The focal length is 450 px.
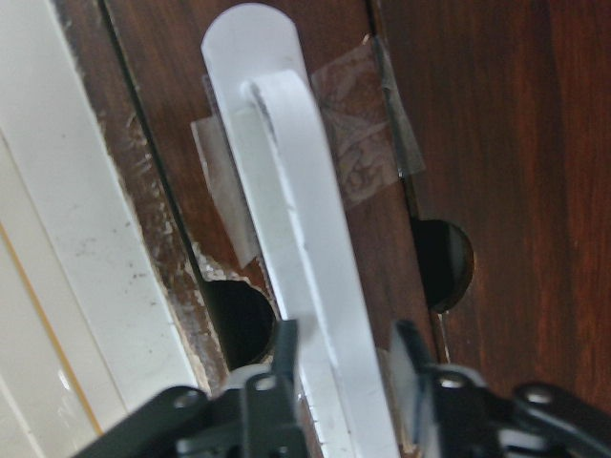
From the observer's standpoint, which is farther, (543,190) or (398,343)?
(543,190)

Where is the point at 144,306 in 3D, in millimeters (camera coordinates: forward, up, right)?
(155, -28, -59)

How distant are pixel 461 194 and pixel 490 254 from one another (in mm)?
28

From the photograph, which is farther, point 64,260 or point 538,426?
point 64,260

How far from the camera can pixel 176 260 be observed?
147 mm

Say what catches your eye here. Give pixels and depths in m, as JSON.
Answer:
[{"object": "handle", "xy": [297, 218], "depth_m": 0.120}]

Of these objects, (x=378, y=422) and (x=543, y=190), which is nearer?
(x=378, y=422)

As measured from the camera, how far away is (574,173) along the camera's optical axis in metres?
0.172

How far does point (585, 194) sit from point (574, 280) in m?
0.036

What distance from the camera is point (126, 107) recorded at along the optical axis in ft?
0.440

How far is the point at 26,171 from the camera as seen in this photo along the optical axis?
5.39 inches

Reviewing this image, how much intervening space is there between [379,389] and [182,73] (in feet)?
0.376

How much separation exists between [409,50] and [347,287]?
0.269 feet

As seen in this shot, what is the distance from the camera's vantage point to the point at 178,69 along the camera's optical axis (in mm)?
135

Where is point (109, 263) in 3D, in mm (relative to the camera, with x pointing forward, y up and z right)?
(149, -12, -68)

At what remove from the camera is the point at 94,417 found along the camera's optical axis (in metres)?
0.160

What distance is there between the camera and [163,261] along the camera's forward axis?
146 millimetres

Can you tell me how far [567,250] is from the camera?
17.9cm
